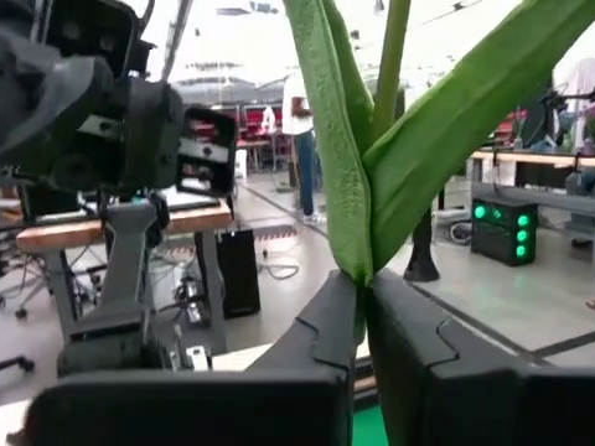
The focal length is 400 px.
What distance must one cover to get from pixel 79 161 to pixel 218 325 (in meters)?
1.66

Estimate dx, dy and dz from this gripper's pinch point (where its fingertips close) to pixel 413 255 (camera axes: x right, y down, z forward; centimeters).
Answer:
(84.6, 22.5, 284.8)

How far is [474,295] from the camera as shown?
8.529ft

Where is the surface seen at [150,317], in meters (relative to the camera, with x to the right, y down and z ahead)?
(-0.143, 0.092, 0.397)

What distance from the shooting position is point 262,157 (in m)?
6.14

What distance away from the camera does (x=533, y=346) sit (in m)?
1.98

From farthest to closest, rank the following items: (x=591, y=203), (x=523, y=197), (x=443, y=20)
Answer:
(x=443, y=20) > (x=523, y=197) > (x=591, y=203)

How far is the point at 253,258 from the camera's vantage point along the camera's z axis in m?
2.50

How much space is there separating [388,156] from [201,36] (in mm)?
5511

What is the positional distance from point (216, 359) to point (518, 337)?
2.00 m

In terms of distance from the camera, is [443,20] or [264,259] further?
[443,20]

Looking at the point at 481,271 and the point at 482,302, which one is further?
the point at 481,271

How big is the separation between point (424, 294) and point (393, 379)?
269.4cm

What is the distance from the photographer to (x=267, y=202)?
220.90 inches

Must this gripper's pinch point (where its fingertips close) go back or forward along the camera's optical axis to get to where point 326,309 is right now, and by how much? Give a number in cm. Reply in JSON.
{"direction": "back", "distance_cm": 3.0}

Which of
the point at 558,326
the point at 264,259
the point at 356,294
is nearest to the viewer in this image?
the point at 356,294

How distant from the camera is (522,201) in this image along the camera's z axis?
117.81 inches

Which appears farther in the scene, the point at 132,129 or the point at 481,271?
the point at 481,271

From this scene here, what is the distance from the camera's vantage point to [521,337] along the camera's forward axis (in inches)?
81.42

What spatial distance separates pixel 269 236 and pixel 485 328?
2454 millimetres

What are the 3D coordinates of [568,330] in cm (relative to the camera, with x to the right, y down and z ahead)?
(145.3, 57.5, 209.3)

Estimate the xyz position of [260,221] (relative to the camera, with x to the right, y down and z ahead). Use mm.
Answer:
(-434, -23, 4862)

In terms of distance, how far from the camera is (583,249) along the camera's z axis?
3214 mm

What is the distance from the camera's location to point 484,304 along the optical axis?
247.3 cm

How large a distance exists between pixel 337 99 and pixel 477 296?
2.79 meters

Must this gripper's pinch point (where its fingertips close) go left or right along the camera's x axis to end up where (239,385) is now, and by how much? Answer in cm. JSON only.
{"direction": "left", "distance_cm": 2.0}

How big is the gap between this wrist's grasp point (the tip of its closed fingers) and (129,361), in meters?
0.32
